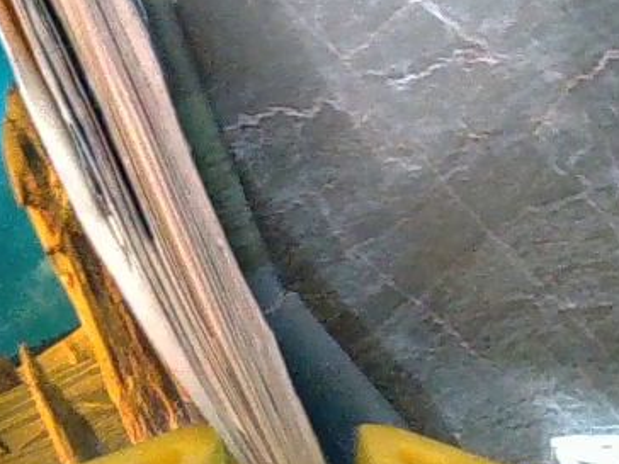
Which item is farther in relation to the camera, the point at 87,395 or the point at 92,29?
the point at 87,395

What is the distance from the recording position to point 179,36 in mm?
114

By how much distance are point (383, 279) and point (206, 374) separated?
0.109ft

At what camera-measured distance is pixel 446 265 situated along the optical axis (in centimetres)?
10.5

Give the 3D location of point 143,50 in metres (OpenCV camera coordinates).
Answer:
(-0.023, -0.025, 0.092)

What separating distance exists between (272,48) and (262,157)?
19 millimetres

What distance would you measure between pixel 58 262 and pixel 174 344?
4.1 centimetres

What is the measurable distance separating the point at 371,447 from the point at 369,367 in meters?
0.032

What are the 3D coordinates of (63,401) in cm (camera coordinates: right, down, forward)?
(-5.1, 3.5, 13.9)

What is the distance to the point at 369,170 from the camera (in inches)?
4.17

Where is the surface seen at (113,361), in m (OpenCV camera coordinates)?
(-0.037, 0.024, 0.126)

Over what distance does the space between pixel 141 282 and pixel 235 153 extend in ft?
0.103

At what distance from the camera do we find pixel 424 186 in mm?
103

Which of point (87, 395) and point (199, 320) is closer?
point (199, 320)

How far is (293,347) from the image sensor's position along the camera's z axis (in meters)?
0.112

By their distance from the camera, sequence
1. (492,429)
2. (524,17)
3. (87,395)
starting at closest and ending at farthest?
(524,17) < (492,429) < (87,395)

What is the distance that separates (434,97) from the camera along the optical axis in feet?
0.321

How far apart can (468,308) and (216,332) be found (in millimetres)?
40

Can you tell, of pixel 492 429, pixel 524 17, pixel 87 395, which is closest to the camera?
pixel 524 17

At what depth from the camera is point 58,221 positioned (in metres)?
0.119

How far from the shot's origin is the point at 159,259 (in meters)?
0.095

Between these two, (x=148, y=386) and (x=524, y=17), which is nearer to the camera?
(x=524, y=17)

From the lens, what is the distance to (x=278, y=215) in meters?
0.116
